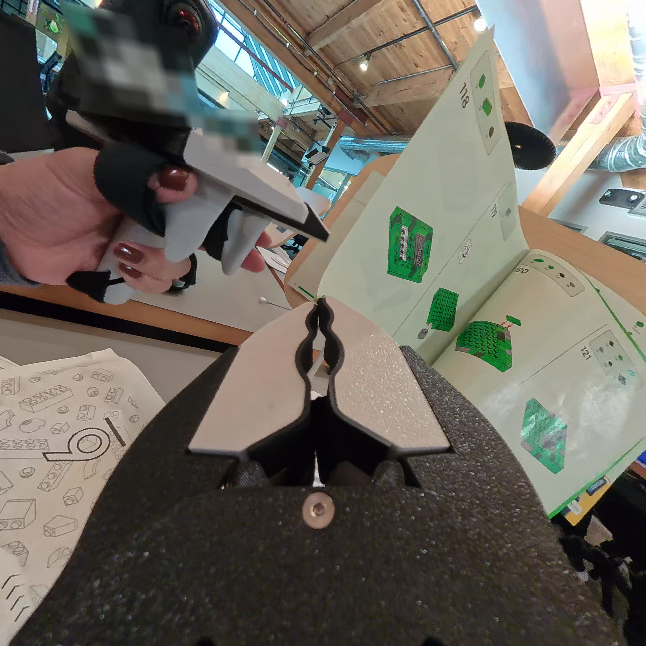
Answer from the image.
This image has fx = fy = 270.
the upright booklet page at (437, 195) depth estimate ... 7 inches.
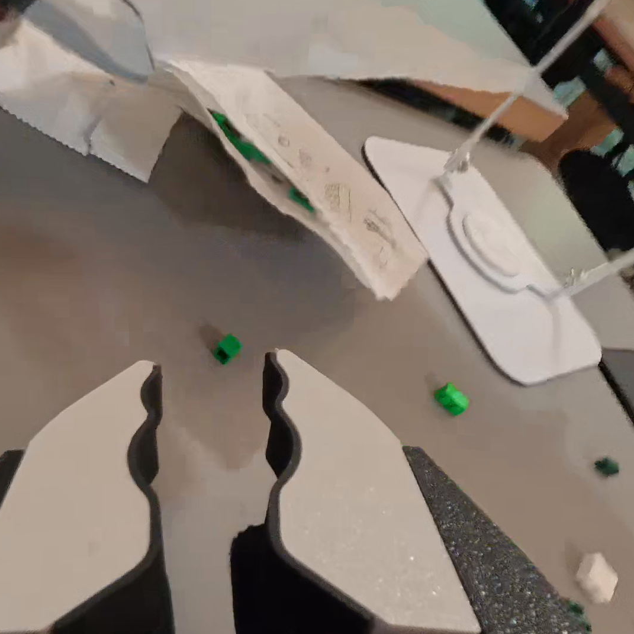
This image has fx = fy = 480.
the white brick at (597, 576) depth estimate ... 11 inches.
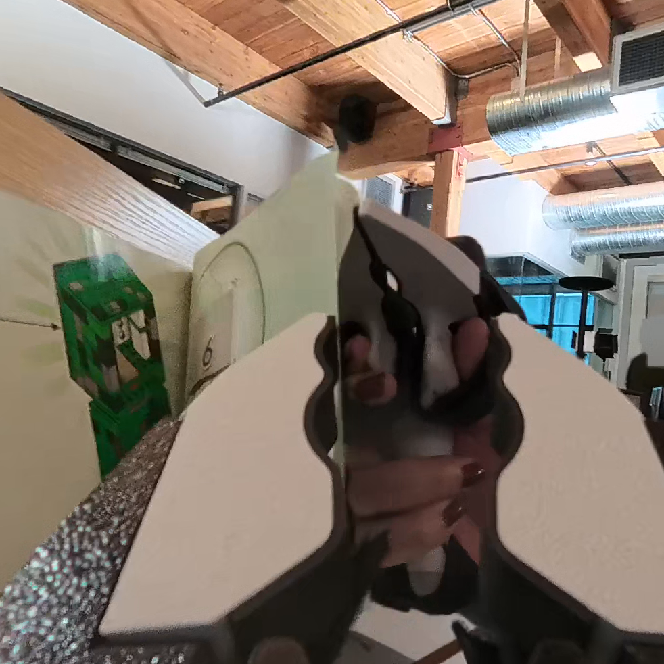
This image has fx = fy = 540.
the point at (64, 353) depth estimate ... 8 inches.
